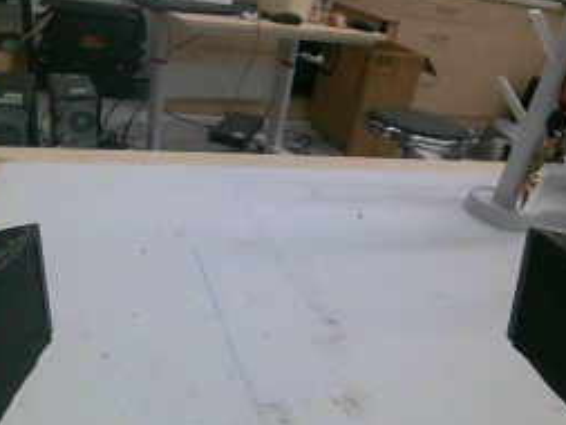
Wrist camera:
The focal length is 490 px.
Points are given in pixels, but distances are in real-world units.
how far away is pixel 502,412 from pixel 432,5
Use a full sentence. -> From pixel 432,5 to pixel 502,412 it is 301.7 centimetres.
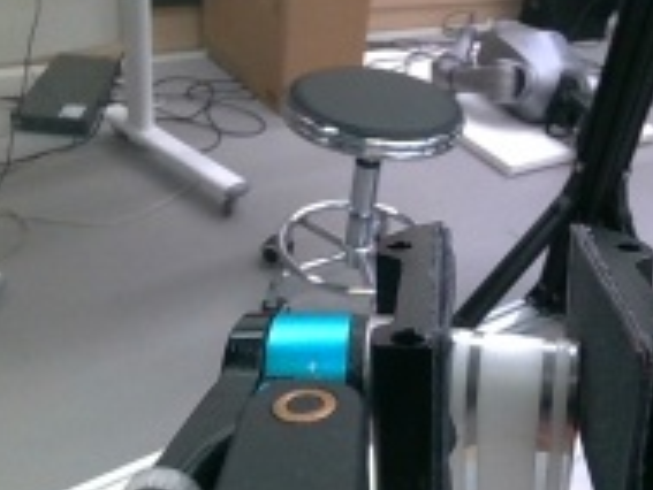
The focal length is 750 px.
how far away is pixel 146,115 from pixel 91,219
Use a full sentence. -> From pixel 91,219 to pixel 146,115 it is 33.7 centimetres.
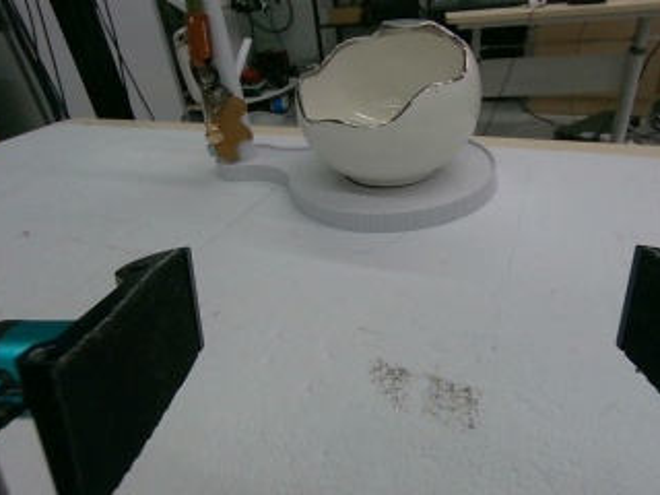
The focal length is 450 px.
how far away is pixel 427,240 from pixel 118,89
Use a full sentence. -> From pixel 118,89 to pixel 427,240 it is 145.1 centimetres.
